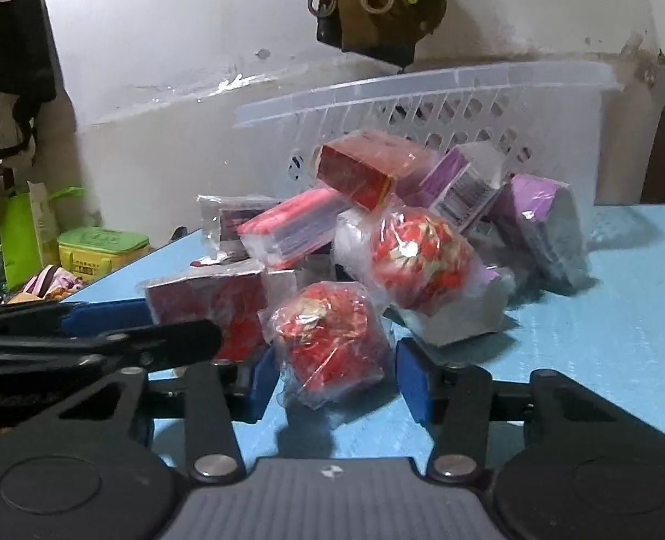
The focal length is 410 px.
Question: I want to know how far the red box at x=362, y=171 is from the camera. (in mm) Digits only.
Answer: 185

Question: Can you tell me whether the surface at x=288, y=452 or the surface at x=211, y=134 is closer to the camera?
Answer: surface at x=288, y=452

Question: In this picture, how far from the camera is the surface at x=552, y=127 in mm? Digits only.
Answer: 211

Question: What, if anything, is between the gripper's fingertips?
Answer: A red bundle wrapped in clear plastic

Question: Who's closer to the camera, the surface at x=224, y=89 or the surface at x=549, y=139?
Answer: surface at x=549, y=139

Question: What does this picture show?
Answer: A black gripper with blue fingertips reaches toward a pile of plastic-wrapped items, including red bundles and small boxes, on a light blue table in front of a clear plastic basket.

